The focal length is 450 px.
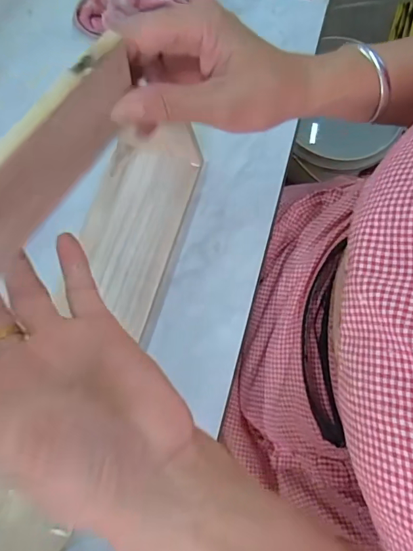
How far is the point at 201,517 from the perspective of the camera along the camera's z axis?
0.754 ft

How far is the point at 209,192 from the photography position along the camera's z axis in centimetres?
44.6

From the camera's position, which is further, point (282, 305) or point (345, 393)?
point (282, 305)

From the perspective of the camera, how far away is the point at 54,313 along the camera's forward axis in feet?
0.905

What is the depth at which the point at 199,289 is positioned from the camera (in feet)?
1.450

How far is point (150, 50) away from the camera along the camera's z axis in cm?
23.0

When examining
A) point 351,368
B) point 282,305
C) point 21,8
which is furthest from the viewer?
point 21,8

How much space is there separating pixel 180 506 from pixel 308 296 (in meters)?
0.232

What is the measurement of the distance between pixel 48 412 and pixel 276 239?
0.324 meters

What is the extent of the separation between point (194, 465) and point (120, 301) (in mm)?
225

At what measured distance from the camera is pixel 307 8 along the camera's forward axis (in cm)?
46.0

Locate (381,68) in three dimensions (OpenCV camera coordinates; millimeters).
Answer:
(123, -144, 279)

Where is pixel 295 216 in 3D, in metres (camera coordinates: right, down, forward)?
(0.101, -0.067, 0.485)

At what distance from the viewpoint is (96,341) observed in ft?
0.874

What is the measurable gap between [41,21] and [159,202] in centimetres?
26.2

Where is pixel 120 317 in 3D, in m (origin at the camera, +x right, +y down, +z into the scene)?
(-0.072, 0.031, 0.439)

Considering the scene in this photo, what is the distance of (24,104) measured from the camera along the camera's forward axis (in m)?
0.487

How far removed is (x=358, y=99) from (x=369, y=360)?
0.166 m

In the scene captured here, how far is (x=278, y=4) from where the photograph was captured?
1.515ft

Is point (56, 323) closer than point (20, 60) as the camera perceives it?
Yes

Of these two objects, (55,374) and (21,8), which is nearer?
(55,374)

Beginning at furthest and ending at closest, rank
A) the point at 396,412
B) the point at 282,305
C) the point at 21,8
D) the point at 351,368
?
the point at 21,8 > the point at 282,305 > the point at 351,368 > the point at 396,412

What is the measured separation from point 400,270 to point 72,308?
0.593 ft
